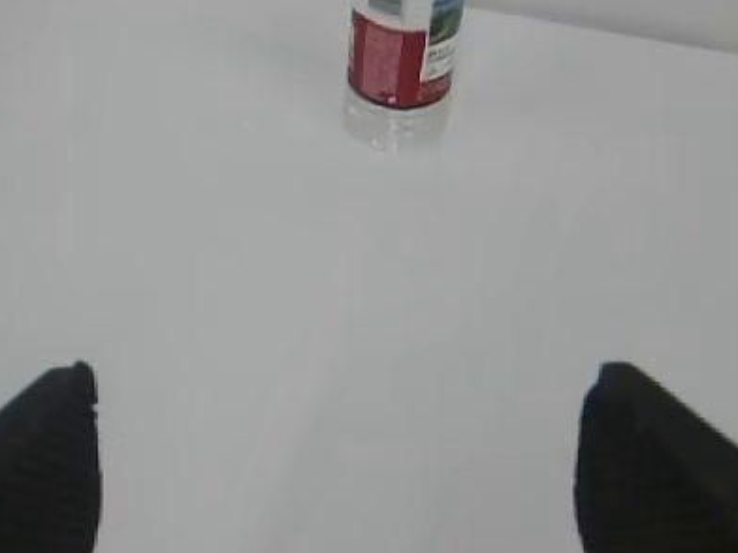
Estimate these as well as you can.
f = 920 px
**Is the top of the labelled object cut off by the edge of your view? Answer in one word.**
Yes

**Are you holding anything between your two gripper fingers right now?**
No, nothing is held.

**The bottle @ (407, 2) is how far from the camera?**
47.2 centimeters

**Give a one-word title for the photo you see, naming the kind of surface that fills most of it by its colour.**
White

